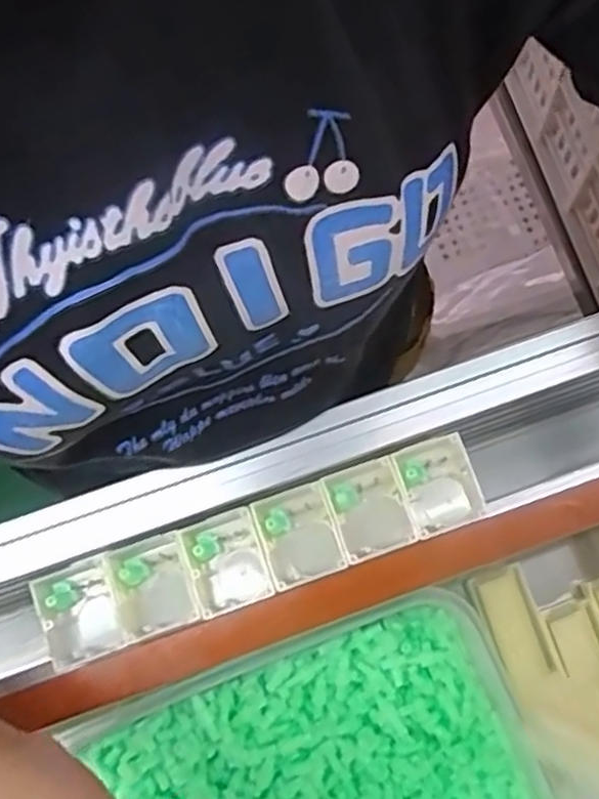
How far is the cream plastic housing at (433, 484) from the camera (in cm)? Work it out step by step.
Edges: (424, 441), (454, 526)
Real size ≈ 4.5 cm
Size in pixels = √((454 − 424)² + (526 − 441)²) = 90 px
Focal length ≈ 730 px
Depth = focal length × real size ÷ size in pixels = 730 × 4.5 ÷ 90 = 36.5 cm
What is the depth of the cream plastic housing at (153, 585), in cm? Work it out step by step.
Edges: (141, 542), (163, 632)
Real size ≈ 4.4 cm
Size in pixels = √((163 − 141)² + (632 − 542)²) = 93 px
Depth = focal length × real size ÷ size in pixels = 730 × 4.4 ÷ 93 = 34.5 cm
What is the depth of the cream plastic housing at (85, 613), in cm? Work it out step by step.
Edges: (65, 568), (94, 658)
Real size ≈ 4.5 cm
Size in pixels = √((94 − 65)² + (658 − 568)²) = 95 px
Depth = focal length × real size ÷ size in pixels = 730 × 4.5 ÷ 95 = 34.6 cm
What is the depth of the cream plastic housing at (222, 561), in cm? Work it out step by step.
Edges: (213, 516), (241, 606)
Real size ≈ 4.5 cm
Size in pixels = √((241 − 213)² + (606 − 516)²) = 94 px
Depth = focal length × real size ÷ size in pixels = 730 × 4.5 ÷ 94 = 34.9 cm
